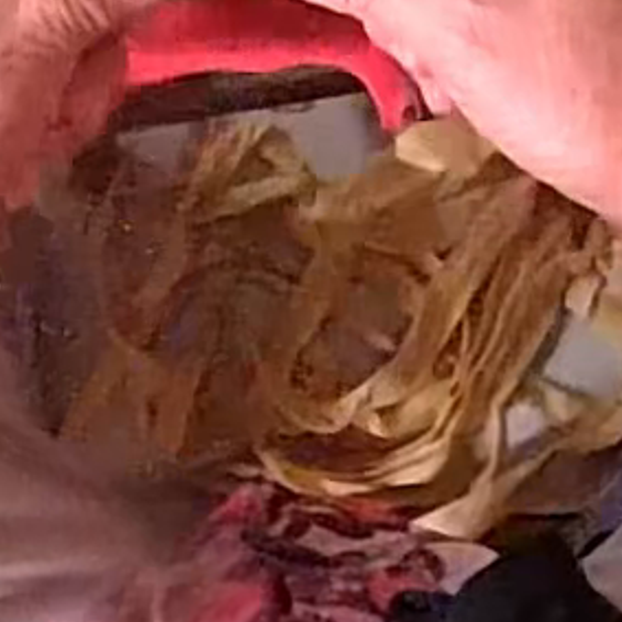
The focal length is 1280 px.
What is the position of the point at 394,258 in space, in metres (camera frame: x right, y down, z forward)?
(0.052, -0.034, 0.809)

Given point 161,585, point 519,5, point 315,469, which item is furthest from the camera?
point 315,469

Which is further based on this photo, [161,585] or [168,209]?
[168,209]

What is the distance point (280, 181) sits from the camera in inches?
31.80

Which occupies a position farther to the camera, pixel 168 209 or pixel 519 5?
pixel 168 209

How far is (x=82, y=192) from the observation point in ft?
2.633

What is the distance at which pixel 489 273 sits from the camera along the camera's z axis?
809 millimetres

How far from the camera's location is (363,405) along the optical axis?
803 millimetres

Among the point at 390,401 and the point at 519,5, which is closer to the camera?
the point at 519,5

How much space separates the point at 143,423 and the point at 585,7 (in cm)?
56.5

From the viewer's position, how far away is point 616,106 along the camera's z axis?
29.0 cm

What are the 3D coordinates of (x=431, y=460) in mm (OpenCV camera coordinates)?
(72, 89, 802)

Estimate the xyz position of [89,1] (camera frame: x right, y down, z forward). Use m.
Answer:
(-0.054, -0.076, 0.307)

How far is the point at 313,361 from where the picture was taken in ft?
2.655

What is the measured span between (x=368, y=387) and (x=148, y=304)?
14.6 cm

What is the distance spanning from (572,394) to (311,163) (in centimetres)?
21.8

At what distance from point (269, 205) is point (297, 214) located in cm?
1.9

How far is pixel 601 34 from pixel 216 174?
53.4 centimetres

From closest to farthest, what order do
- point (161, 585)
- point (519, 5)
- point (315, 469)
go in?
point (519, 5)
point (161, 585)
point (315, 469)

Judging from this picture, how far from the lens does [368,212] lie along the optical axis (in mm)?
808

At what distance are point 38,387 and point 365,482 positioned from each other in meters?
0.212

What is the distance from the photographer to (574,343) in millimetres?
834

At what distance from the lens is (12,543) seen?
0.437m
